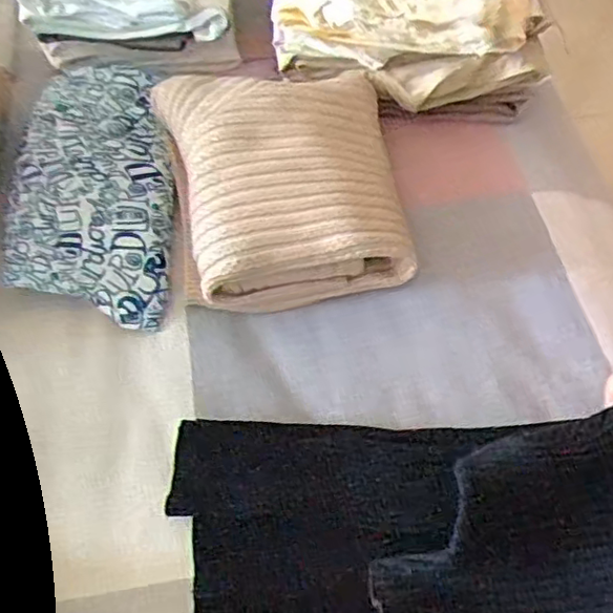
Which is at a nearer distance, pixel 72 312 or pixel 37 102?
pixel 72 312

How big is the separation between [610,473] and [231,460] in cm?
23.8

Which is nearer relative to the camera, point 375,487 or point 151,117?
point 375,487

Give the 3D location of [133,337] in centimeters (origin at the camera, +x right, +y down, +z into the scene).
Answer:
(-13.0, 2.3, 50.2)

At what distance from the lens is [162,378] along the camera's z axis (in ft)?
1.57

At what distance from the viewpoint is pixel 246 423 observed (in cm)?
45.4

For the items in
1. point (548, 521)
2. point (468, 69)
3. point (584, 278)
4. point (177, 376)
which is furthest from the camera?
point (468, 69)

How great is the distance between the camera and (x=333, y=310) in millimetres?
515

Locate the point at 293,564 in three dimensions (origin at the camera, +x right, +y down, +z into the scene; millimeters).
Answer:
(-8, 157, 404)

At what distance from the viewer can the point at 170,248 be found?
53.4cm

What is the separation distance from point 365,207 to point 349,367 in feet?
0.40

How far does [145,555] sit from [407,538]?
0.534 feet

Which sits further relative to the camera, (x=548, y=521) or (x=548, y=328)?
(x=548, y=328)

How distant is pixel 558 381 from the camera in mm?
489

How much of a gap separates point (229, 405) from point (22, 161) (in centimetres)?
28.5

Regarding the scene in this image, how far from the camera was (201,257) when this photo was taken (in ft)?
1.60

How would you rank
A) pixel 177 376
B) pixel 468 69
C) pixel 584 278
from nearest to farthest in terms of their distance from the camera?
pixel 177 376 → pixel 584 278 → pixel 468 69

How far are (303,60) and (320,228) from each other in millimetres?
207

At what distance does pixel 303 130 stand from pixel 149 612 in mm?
375

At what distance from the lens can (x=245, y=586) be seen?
1.307 feet

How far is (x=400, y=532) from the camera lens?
40.9 cm

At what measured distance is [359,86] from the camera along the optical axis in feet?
2.01

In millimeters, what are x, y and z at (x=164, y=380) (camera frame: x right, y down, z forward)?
(-102, 53, 478)
